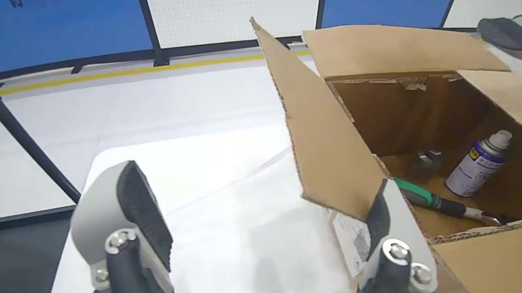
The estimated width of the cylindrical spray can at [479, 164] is four centimetres.
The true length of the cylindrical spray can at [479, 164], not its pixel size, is eleven centimetres.
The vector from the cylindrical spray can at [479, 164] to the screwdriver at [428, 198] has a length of eight centimetres.
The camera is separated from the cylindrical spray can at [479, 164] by thirty-two centimetres.
